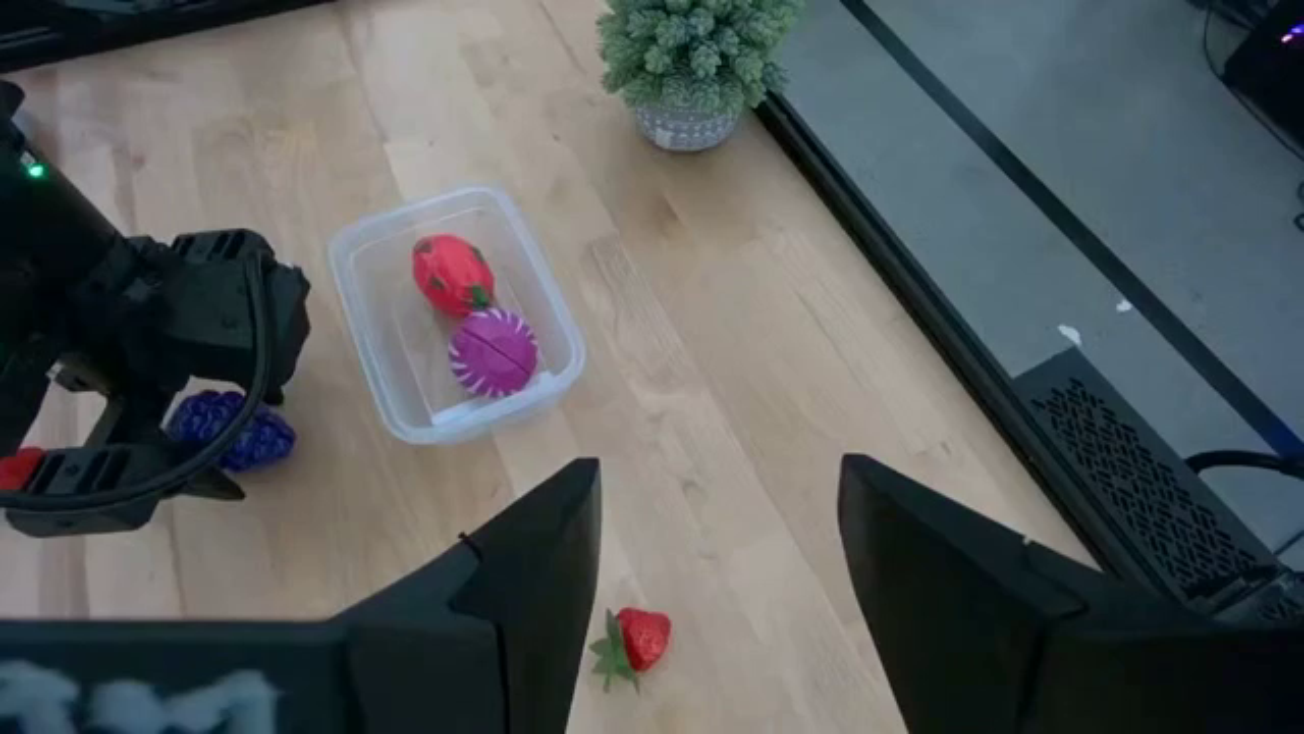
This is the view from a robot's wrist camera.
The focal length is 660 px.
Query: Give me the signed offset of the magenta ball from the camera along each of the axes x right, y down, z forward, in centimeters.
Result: [-9.7, -1.5, 39.4]
